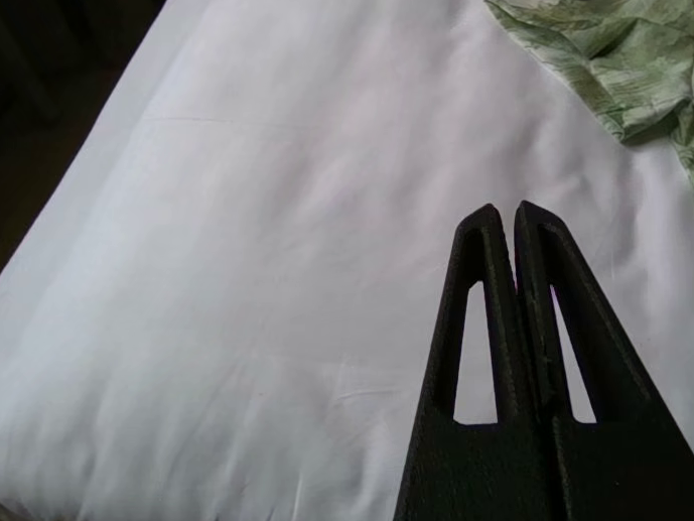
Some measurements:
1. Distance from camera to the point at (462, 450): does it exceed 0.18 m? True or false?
false
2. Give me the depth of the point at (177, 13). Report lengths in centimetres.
Looks like 46.4 cm.
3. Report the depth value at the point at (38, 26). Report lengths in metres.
1.339 m.
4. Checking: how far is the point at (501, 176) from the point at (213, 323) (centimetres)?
I'd say 17.9 cm.
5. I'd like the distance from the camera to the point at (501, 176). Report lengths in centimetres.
About 37.2 cm from the camera.
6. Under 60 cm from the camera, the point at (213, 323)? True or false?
true
